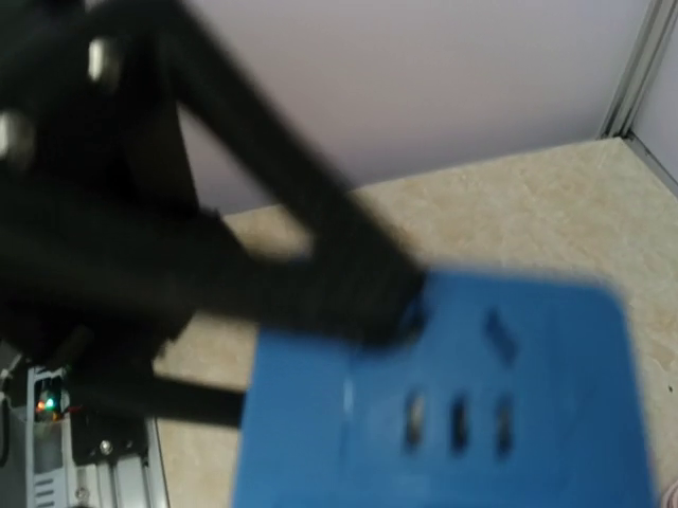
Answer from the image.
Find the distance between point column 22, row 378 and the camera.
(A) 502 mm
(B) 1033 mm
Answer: A
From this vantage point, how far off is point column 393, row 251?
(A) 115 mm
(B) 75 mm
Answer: B
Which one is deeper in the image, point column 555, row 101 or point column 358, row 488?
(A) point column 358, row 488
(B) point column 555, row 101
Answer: B
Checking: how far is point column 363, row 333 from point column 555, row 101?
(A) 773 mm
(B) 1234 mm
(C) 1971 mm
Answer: A
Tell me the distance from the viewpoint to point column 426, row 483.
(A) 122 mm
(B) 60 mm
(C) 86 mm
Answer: B
